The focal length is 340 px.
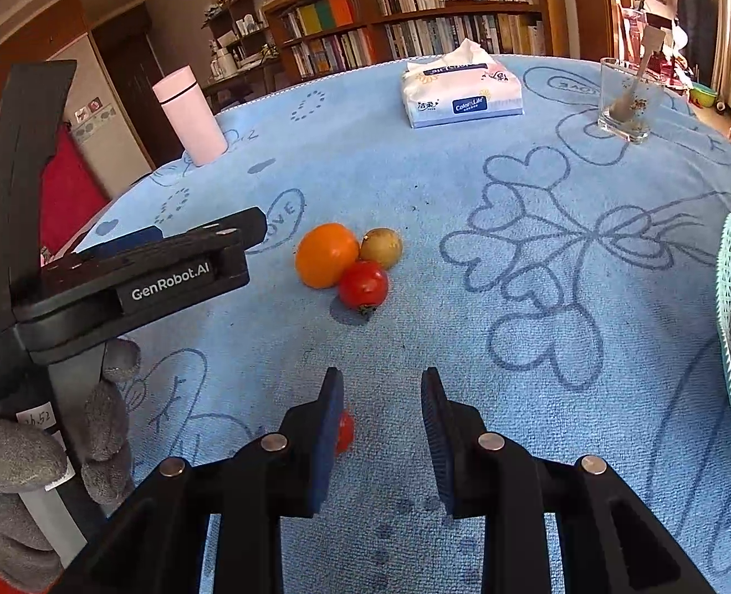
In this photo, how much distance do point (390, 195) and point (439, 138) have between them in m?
0.10

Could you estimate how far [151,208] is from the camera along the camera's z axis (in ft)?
1.23

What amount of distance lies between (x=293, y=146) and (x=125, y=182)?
3.46 metres

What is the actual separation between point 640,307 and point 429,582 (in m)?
0.17

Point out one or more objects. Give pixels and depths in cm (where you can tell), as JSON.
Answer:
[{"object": "small red fruit", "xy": [347, 432]}, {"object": "yellow-brown fruit", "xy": [382, 247], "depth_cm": 19.7}, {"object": "red tomato", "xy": [364, 285], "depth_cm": 18.4}]

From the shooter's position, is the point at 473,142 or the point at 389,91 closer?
the point at 473,142

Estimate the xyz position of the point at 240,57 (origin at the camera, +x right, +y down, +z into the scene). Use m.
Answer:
(-0.977, -1.819, 2.001)

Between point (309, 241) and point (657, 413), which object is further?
point (309, 241)

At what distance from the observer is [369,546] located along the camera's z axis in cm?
11.3

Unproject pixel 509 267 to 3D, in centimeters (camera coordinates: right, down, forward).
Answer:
(8.3, -1.7, 18.5)

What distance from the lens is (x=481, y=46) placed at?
0.99 m

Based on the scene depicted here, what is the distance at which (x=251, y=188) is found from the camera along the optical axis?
33.0 centimetres

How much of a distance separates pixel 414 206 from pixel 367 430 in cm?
16.2

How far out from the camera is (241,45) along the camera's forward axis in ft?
6.25

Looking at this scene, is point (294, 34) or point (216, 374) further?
point (294, 34)

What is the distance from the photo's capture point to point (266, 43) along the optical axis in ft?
6.39

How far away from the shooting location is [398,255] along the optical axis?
201mm

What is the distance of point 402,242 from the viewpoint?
222mm
